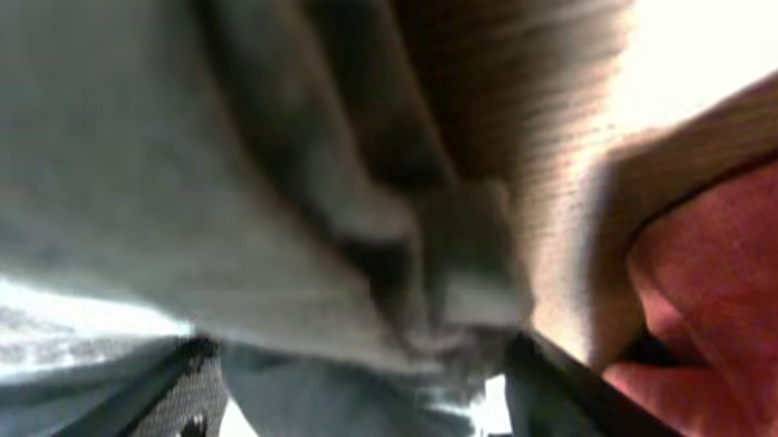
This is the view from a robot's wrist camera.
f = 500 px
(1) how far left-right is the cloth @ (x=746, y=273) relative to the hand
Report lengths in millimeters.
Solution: right: 43
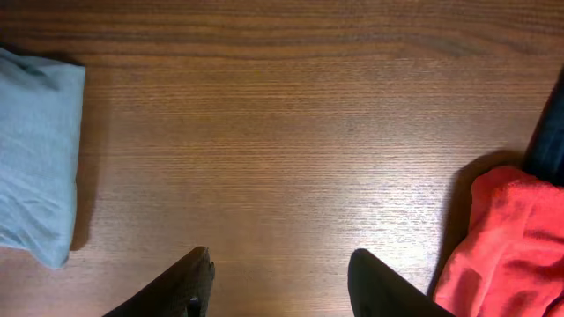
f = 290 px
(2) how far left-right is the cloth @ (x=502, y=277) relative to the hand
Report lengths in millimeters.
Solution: right: 183
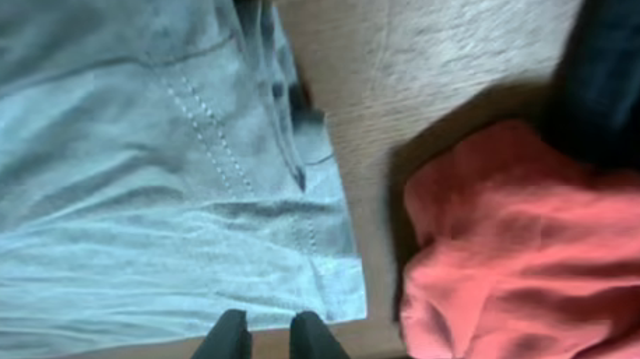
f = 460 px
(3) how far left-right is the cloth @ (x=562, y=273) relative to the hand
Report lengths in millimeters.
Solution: right: 100
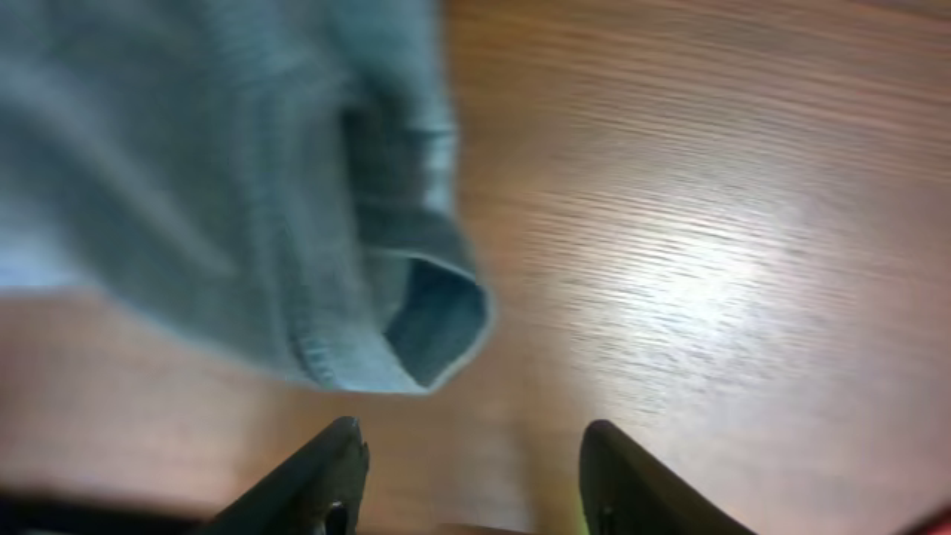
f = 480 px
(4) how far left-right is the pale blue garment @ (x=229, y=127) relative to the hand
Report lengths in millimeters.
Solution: left: 74
